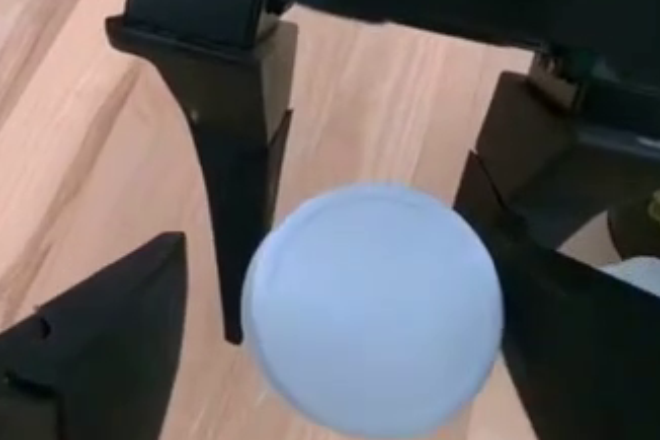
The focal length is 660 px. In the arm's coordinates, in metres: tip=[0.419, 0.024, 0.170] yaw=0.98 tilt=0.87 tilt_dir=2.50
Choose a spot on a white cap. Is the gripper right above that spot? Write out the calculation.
White cap: at (373, 290)
Where the gripper would land: (335, 258)
Gap right in the image ≈ 0.003 m
Gap up in the image ≈ -0.009 m
Image right, in the arm's axes = (cos(yaw), sin(yaw)) = (cos(0.98), sin(0.98)) = (0.557, 0.830)
Image up, in the arm's axes = (-sin(yaw), cos(yaw)) = (-0.830, 0.557)
Move = gap right · image right + gap up · image up = 0.003 · (0.557, 0.830) + (-0.009) · (-0.830, 0.557) = (0.009, -0.003) m
Goal = tip + move = (0.419, 0.024) + (0.009, -0.003) = (0.428, 0.021) m
Length of the move = √(0.009² + (-0.003)²) = 0.009 m
Lined up (within 0.02 m)? 0.009 < 0.02, so yes
